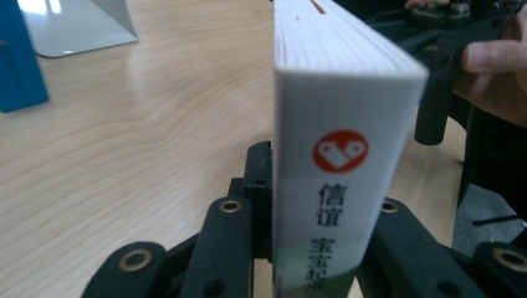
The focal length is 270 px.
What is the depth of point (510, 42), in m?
0.17
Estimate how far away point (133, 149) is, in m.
0.19
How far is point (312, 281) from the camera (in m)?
0.07
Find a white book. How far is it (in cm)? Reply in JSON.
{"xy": [349, 81], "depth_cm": 3.8}
